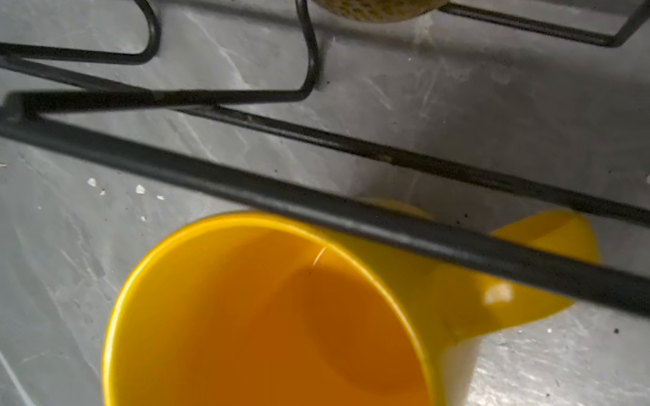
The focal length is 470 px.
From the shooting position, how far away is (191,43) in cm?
21.8

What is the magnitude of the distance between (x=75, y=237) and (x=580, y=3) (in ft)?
0.787

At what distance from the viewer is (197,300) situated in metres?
0.129

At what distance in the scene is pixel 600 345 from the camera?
0.156m

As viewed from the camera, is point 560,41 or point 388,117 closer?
point 560,41

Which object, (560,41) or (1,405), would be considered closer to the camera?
(560,41)

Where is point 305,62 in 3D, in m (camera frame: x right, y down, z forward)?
(-0.006, -0.050, 0.197)

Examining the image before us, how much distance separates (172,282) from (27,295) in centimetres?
19.4

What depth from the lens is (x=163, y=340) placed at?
122 millimetres

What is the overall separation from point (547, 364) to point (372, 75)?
123 millimetres

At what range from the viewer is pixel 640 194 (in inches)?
5.89

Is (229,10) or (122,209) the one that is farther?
(122,209)

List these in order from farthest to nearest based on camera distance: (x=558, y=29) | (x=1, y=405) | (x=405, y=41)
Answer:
(x=1, y=405) → (x=405, y=41) → (x=558, y=29)

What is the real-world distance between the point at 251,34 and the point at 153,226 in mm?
93

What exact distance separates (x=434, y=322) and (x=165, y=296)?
6.4cm

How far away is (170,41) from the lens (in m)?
0.222

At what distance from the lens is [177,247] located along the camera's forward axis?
0.105 metres

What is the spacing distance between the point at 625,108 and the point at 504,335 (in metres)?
0.086

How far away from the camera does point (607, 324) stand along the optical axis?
15.5 cm

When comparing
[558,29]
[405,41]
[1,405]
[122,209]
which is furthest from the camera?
[1,405]

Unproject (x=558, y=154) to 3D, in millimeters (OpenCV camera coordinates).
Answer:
(83, -16, 160)

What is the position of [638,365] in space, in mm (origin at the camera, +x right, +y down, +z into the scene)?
(113, 55, 151)

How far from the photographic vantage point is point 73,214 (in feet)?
0.826
